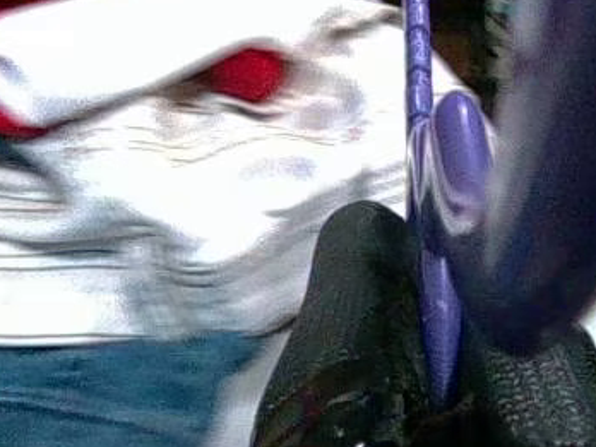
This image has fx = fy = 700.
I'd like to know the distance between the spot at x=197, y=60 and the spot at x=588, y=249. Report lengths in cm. 21.2 centimeters
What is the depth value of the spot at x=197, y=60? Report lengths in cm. 25.4 centimeters
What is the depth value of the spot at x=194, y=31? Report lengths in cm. 26.0 centimeters
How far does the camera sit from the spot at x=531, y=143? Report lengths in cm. 6.1 centimeters
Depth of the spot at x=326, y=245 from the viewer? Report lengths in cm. 8.1 centimeters
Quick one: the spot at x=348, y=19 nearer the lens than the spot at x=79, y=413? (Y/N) N
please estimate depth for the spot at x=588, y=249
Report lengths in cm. 6.1 centimeters
